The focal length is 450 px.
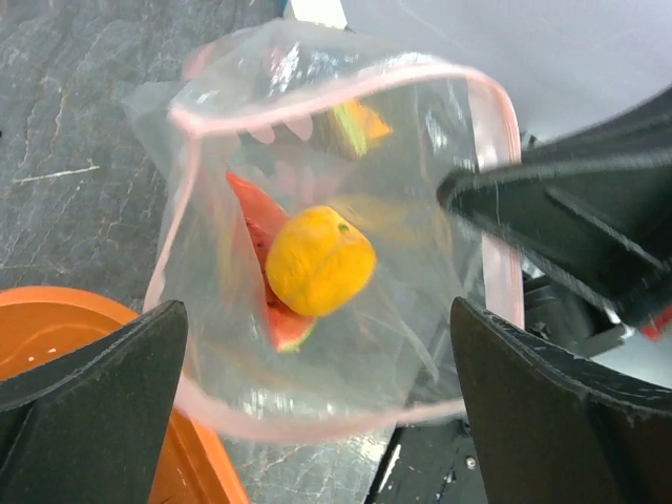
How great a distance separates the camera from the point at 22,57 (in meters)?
0.41

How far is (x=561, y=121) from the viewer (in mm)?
604

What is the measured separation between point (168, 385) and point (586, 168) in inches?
5.90

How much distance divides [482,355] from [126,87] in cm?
45.2

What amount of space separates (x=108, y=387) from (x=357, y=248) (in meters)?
0.16

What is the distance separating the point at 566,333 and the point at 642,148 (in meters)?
0.26

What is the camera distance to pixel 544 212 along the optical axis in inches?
6.45

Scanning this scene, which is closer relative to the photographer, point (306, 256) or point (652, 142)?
point (652, 142)

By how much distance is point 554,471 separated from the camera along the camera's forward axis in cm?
8.3

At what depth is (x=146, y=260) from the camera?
0.40 meters

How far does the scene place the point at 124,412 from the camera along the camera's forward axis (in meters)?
0.10

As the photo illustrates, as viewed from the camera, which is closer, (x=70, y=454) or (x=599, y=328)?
(x=70, y=454)

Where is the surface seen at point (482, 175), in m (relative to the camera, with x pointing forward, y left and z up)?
(0.161, -0.051, 0.027)

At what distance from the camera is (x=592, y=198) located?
0.525ft

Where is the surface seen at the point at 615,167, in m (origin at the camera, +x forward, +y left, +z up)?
(0.152, -0.093, 0.028)

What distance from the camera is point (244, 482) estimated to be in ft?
1.22

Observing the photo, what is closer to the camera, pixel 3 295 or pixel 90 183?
pixel 3 295
